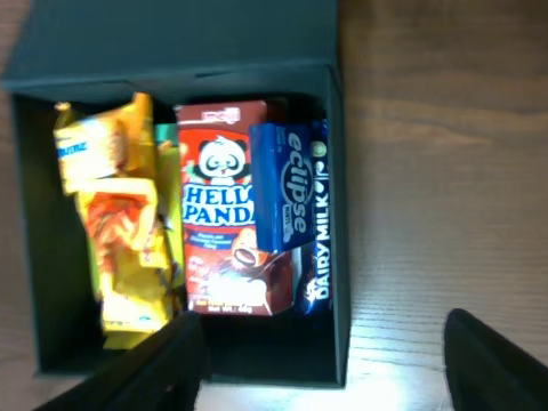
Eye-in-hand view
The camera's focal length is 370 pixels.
**Question:** The blue Eclipse gum pack located at column 282, row 172 less wide than 8 centimeters?
**Answer:** yep

**Question:** Please estimate the real-world length of the blue Eclipse gum pack located at column 282, row 172, taking its longest visible dimension.
**Answer:** Physically, the blue Eclipse gum pack located at column 282, row 172 is about 7.4 centimeters in length.

**Question:** Determine the distance from the Hello Panda box located at column 239, row 277 to the yellow snack packet located at column 105, row 147.
**Answer:** Between the Hello Panda box located at column 239, row 277 and the yellow snack packet located at column 105, row 147, the distance is 11.7 centimeters.

